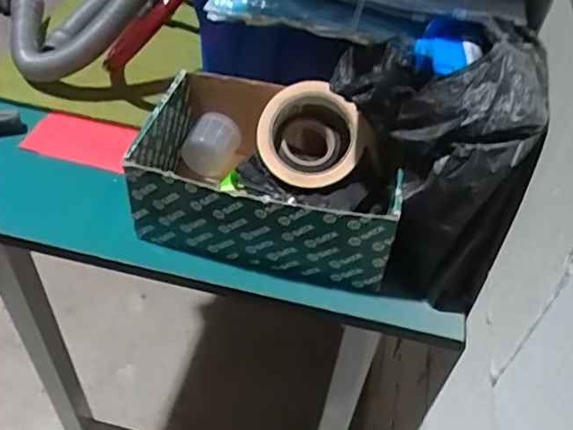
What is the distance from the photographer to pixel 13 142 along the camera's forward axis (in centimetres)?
65.9

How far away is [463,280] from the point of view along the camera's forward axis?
1.722 ft

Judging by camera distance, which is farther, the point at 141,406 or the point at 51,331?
the point at 141,406

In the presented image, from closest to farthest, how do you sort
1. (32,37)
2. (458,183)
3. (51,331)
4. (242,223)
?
1. (458,183)
2. (242,223)
3. (32,37)
4. (51,331)

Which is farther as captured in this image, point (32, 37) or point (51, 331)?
point (51, 331)

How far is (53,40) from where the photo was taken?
751mm

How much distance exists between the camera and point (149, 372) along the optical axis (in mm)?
1329

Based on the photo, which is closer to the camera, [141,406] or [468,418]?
[468,418]

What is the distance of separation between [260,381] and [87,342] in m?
0.41

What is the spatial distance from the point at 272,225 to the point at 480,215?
0.17m

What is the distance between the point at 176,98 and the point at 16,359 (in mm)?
987

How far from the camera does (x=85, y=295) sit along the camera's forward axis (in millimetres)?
1403

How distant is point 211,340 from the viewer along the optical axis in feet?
4.61

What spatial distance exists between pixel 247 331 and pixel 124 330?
0.967 feet

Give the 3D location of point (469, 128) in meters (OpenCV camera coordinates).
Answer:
(0.141, -0.066, 0.449)

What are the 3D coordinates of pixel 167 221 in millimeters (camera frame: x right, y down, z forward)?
(-110, 6, 541)

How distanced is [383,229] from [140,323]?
1062 mm

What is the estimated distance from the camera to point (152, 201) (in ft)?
1.73

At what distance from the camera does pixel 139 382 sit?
130.6 centimetres

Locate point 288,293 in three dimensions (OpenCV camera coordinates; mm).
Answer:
(2, 73, 546)

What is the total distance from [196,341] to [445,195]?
1041 millimetres

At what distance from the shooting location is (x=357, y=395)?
1.10 meters

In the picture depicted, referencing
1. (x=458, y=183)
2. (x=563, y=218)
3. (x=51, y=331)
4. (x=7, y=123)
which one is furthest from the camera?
(x=51, y=331)
